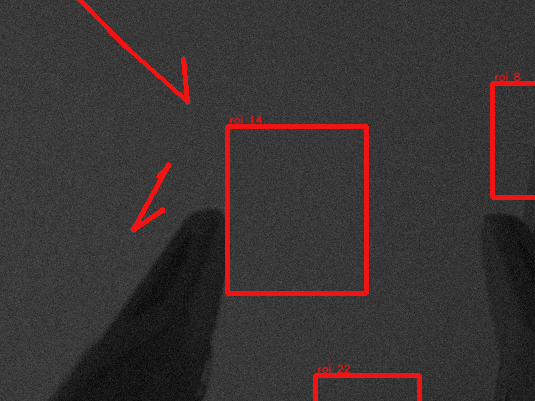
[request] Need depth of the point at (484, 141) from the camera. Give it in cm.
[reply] 81 cm
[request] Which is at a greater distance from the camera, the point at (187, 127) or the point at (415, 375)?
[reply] the point at (415, 375)
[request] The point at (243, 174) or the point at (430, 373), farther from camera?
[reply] the point at (430, 373)
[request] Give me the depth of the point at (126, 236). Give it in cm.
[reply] 85 cm
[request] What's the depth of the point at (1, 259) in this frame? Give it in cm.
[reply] 86 cm
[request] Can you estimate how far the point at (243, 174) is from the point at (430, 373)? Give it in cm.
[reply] 46 cm
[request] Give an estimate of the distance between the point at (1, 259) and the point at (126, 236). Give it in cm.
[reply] 16 cm
